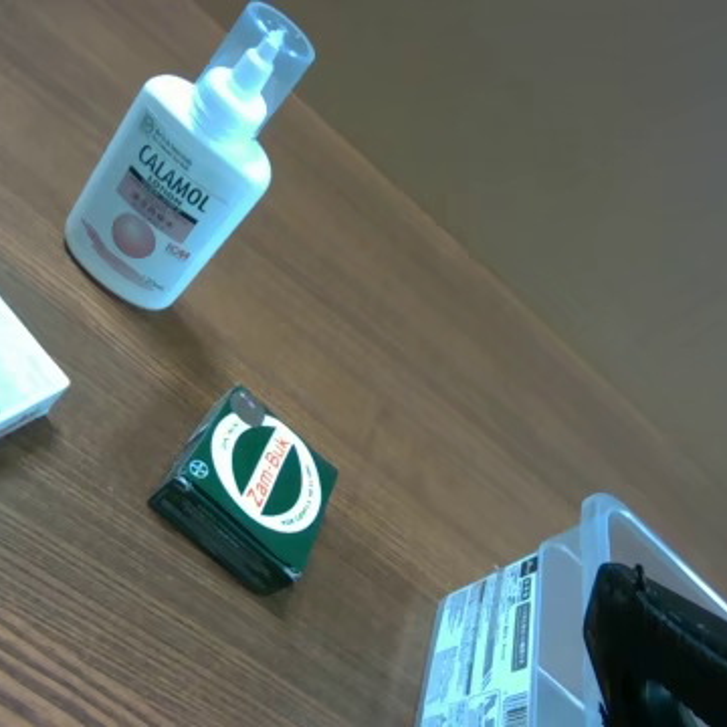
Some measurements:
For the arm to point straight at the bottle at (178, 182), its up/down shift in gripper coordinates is 2 centimetres up.
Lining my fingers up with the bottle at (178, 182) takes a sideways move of 4 centimetres left.
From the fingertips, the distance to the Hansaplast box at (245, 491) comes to 16 centimetres.
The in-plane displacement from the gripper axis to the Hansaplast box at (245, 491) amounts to 1 centimetre left and 8 centimetres down.
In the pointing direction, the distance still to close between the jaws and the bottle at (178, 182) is 19 centimetres.
